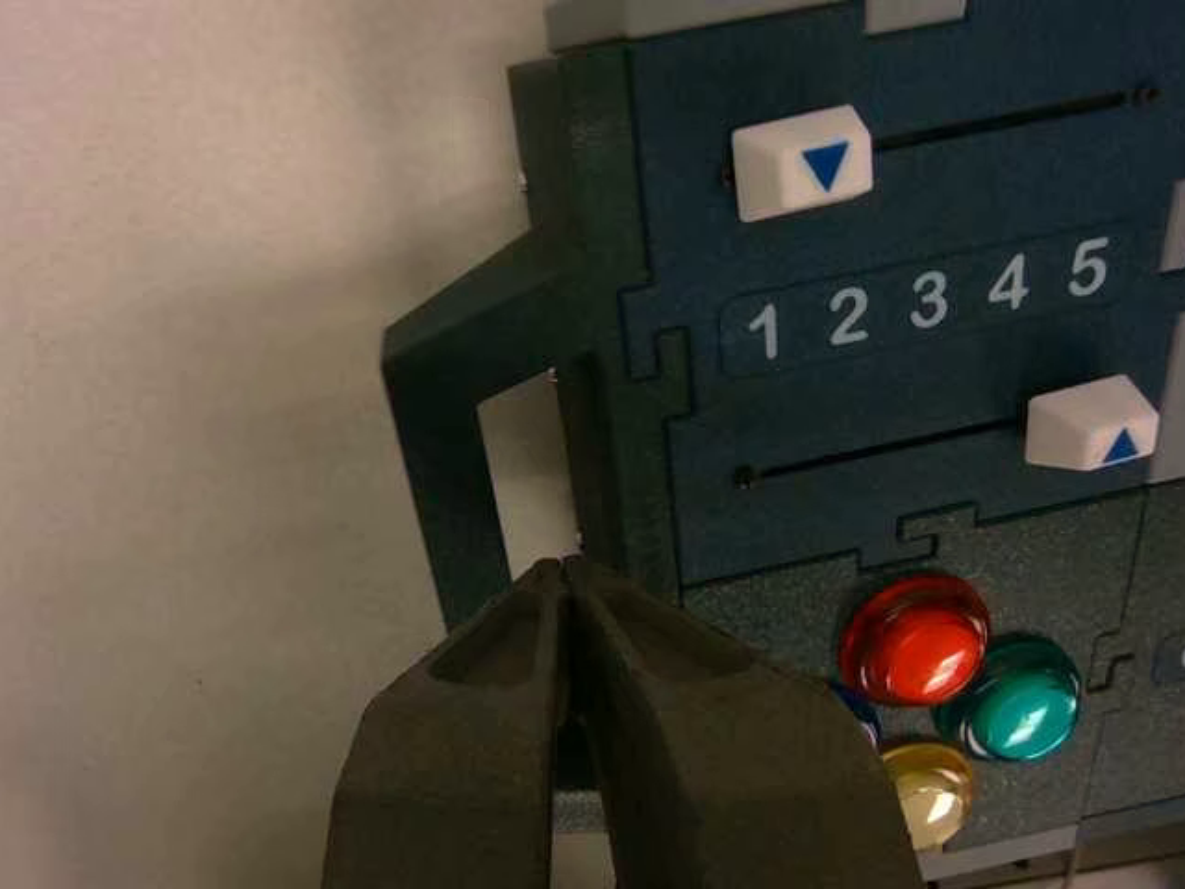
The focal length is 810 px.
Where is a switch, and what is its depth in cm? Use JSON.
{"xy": [798, 156], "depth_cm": 11.3}
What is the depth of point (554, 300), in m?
0.132
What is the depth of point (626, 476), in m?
0.148
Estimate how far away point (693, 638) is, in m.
0.100
